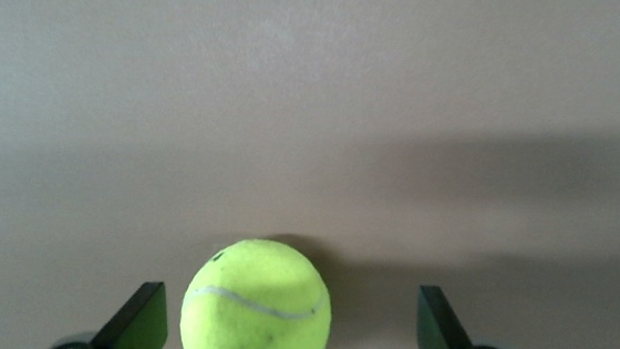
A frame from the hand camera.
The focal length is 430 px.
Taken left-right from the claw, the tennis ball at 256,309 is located 1.6 centimetres left.
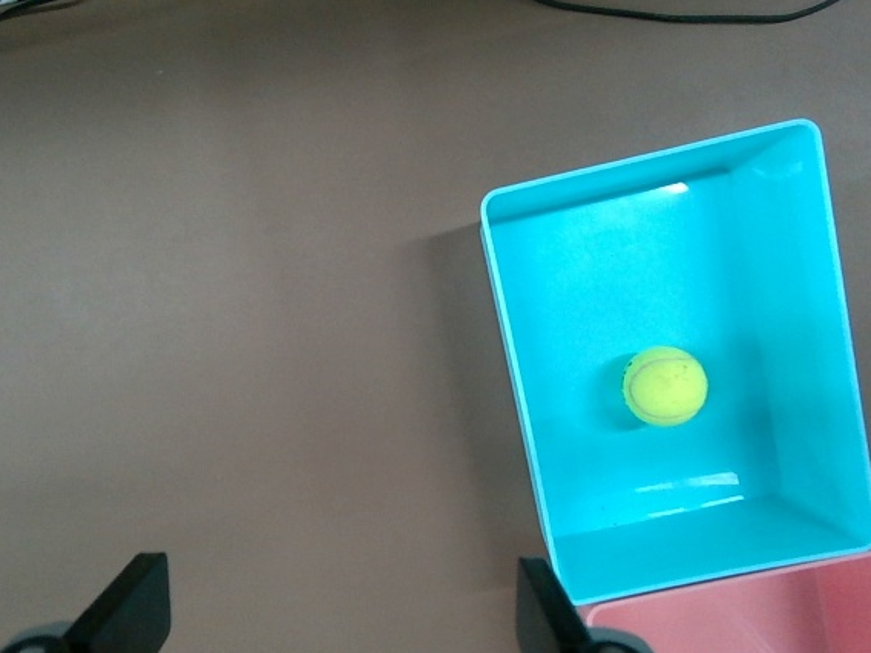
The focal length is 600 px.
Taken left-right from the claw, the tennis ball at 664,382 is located 23.4 centimetres right.
